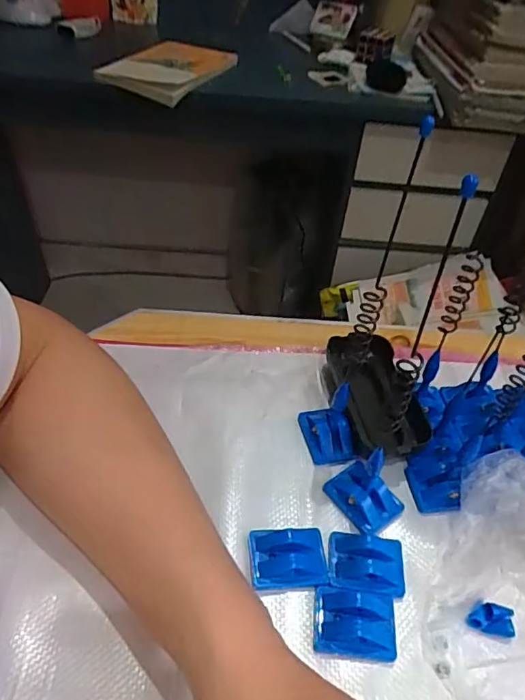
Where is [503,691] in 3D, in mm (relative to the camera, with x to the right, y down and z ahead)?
(127, 179, 286)

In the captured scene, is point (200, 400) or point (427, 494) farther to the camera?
point (200, 400)

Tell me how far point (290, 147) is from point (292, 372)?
886 millimetres

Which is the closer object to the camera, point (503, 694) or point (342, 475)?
point (503, 694)

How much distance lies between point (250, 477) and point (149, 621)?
0.117m

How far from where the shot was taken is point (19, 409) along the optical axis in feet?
1.034

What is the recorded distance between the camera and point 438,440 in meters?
0.385

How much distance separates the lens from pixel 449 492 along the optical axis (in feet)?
1.168

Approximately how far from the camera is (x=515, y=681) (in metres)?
0.291

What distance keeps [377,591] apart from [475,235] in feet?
3.627

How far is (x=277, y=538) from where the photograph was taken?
32.4 centimetres

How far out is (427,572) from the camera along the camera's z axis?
326 mm

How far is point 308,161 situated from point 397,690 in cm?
111.7

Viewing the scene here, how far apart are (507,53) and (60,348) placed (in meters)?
0.967

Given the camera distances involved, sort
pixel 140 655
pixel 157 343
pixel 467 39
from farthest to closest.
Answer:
pixel 467 39 → pixel 157 343 → pixel 140 655

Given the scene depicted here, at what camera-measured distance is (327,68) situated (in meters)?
1.126

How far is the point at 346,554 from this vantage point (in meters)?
0.322

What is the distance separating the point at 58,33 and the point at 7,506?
1257 mm

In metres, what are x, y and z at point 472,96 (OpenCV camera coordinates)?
(0.362, -0.436, 0.939)

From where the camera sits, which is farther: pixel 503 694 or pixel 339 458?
pixel 339 458

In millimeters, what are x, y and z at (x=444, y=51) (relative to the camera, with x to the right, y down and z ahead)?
(378, -618, 1130)

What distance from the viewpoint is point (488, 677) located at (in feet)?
0.953

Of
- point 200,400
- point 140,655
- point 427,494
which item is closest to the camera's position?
point 140,655
